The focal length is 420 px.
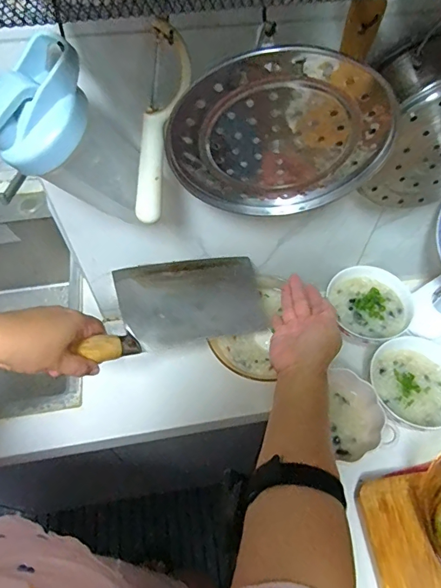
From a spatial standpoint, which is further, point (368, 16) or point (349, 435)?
point (349, 435)

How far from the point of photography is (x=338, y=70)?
29.8cm

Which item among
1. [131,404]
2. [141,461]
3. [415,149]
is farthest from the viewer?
[141,461]

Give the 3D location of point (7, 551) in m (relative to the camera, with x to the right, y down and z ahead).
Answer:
(-0.205, 0.248, 0.405)

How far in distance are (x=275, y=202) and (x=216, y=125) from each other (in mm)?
123

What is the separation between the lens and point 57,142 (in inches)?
11.76

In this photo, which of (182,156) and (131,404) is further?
(131,404)

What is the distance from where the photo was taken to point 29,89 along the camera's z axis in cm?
28.5

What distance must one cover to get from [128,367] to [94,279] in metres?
0.145

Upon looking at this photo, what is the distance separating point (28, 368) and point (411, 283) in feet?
1.987

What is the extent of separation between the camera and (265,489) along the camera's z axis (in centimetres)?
34.8

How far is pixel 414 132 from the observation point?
1.197 feet

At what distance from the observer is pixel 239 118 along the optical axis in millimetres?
336

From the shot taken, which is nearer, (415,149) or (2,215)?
(415,149)

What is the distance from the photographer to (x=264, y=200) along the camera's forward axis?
0.438 m

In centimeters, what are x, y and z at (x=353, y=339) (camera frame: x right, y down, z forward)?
(19.1, 6.5, 60.3)

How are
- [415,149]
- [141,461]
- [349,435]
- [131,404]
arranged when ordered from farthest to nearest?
[141,461], [131,404], [349,435], [415,149]

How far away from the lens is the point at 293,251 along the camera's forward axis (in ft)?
1.975

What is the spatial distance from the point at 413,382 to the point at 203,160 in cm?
42.6

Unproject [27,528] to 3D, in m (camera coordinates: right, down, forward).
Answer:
(-0.215, 0.262, 0.469)

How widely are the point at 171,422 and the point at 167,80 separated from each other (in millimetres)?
444

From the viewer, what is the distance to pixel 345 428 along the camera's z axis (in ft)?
1.817

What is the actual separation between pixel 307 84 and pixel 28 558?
48.4 cm
